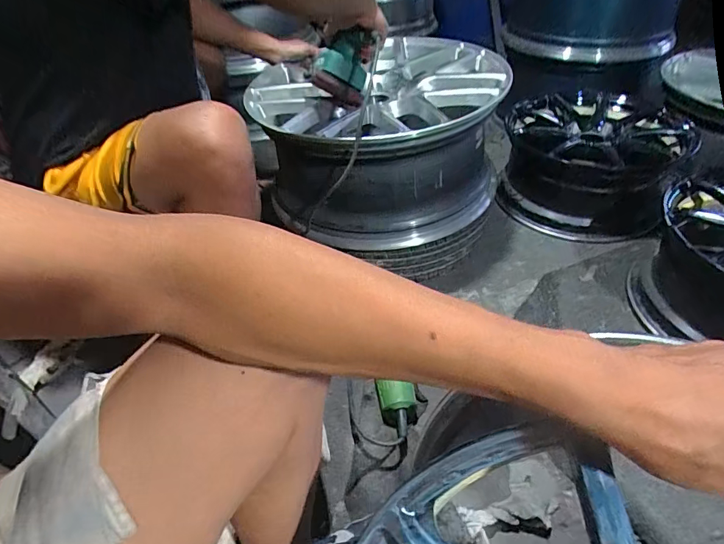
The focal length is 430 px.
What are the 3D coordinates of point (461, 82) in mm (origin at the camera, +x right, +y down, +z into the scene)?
(203, -389, 875)

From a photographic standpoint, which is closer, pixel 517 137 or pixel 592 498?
pixel 592 498

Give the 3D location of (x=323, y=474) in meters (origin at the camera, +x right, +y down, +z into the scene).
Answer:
(-0.059, 0.313, 0.662)

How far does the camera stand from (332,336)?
21.7 cm

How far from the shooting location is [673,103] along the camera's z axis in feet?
3.510

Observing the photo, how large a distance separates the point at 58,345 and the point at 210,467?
781 mm

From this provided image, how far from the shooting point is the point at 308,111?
84.7 cm

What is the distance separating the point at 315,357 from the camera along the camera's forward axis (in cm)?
22.9

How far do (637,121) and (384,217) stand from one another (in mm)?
743

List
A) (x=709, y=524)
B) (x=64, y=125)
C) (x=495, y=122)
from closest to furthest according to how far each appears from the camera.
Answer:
(x=709, y=524), (x=64, y=125), (x=495, y=122)

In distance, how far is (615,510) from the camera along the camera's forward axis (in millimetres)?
239

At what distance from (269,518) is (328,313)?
26.1 cm

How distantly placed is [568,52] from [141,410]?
1.488 metres

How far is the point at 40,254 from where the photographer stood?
0.578 feet

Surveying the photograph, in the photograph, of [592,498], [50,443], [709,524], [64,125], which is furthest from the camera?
[64,125]

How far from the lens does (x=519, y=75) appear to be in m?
1.268

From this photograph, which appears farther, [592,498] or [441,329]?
[592,498]

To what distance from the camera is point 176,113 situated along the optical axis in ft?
1.768

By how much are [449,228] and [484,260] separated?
0.656 feet

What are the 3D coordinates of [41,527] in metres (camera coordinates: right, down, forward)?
(-0.192, 0.153, 0.256)

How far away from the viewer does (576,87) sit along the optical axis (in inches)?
48.25

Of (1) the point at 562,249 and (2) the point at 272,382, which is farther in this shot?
(1) the point at 562,249

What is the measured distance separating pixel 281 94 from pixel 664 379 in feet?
2.891
